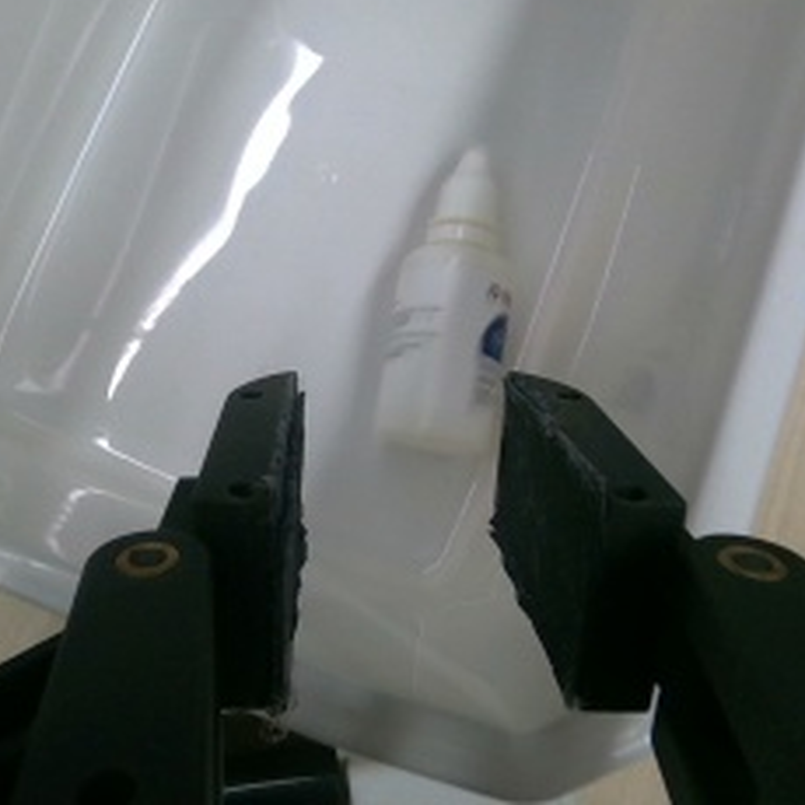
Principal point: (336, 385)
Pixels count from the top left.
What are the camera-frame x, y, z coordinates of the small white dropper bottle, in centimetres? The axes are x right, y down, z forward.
(3.1, -1.8, 21.4)
